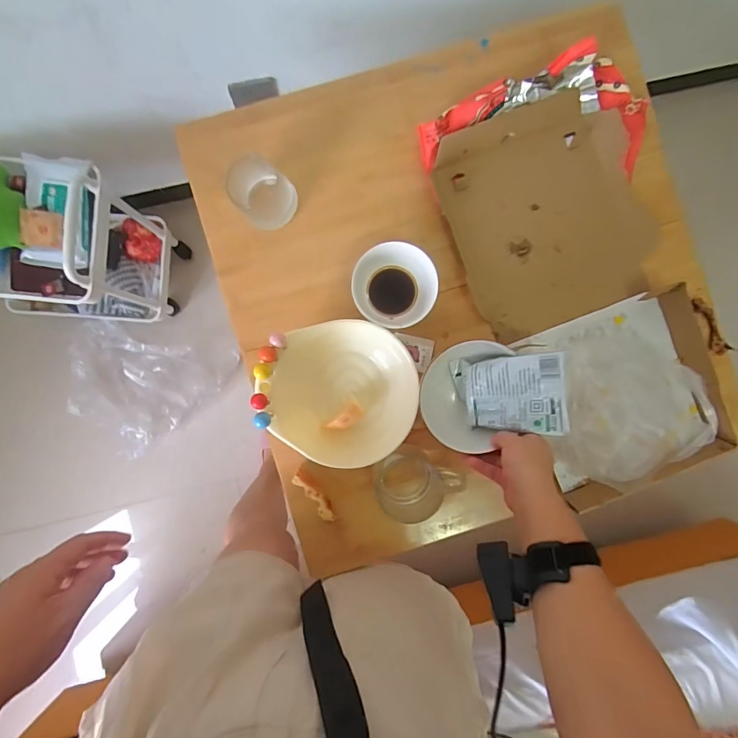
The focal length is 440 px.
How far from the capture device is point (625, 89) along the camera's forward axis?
0.625 metres

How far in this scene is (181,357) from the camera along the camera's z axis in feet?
3.717

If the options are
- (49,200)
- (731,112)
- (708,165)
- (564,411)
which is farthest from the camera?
(708,165)

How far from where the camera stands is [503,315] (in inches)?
24.76

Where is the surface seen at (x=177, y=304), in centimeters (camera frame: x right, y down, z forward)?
(-51.5, -17.5, 117.3)

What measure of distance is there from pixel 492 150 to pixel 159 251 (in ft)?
2.667

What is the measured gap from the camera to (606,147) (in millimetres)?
619

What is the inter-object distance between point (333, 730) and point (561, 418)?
1.209ft

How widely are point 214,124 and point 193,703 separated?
0.683m

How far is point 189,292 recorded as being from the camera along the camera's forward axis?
1.192 metres

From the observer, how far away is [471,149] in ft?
1.996

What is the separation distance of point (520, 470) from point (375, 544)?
25.4 cm

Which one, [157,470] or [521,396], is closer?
[521,396]

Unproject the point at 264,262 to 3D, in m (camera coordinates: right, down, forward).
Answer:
(-0.150, -0.152, 0.624)

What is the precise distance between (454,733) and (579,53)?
0.789m

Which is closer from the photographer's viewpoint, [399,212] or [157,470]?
[399,212]

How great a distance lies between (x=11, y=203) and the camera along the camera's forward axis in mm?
787

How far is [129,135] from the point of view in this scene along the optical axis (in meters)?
0.893

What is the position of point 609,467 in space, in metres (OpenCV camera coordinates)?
(0.304, 0.124, 0.552)

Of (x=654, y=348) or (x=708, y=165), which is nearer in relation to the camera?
(x=654, y=348)

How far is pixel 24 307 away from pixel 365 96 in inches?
37.83

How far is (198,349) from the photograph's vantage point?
1141 millimetres

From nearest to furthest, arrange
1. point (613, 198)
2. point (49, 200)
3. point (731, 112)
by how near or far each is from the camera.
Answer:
point (613, 198) → point (49, 200) → point (731, 112)
